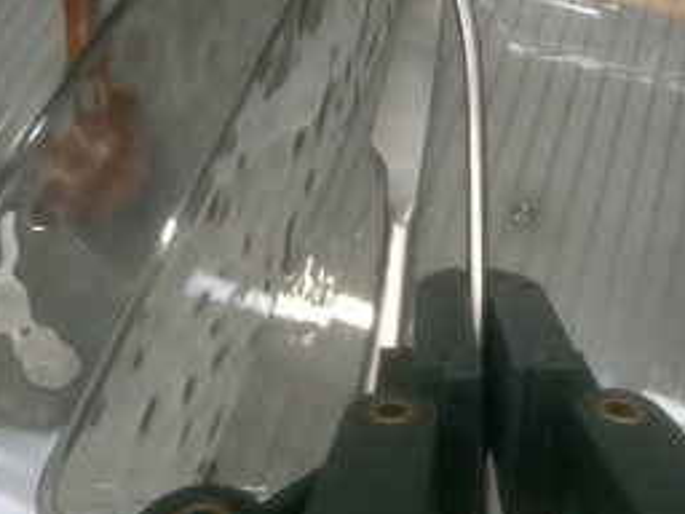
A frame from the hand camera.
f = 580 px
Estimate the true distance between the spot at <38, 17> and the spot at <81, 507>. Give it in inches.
Approx. 8.9 in

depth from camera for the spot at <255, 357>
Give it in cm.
Approx. 20.6 cm

